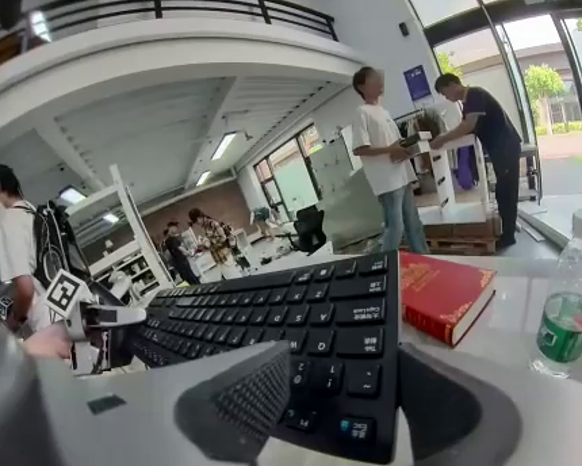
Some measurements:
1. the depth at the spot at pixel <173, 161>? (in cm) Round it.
393 cm
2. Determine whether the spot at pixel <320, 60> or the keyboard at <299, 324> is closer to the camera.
the keyboard at <299, 324>
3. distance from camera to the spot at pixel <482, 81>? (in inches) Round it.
63 in
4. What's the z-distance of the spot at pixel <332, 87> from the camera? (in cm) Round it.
324 cm
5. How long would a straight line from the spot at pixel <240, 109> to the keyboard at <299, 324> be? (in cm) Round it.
384 cm
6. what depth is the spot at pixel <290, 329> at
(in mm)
115 mm
